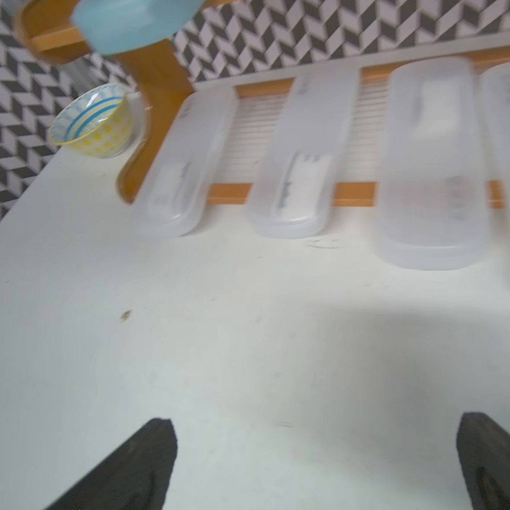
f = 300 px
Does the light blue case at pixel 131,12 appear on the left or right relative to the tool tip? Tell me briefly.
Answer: Left for the light blue case.
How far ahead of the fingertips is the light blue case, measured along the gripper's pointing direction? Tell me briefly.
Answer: Around 127 mm to go.
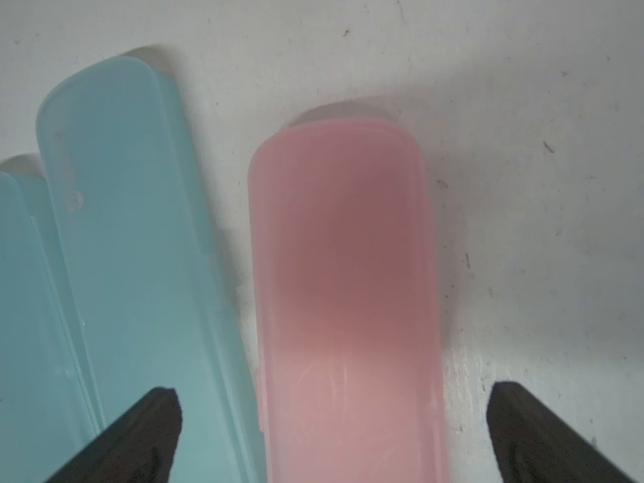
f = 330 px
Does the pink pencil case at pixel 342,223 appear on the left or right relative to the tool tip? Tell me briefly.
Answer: Right for the pink pencil case at pixel 342,223.
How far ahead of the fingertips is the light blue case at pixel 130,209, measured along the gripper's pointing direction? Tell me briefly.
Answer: Around 77 mm to go.
